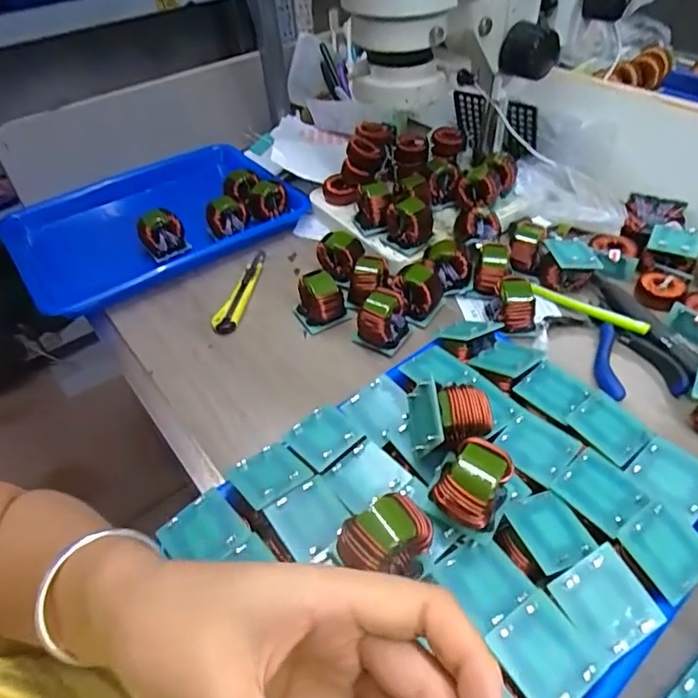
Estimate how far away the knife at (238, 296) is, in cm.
56.9
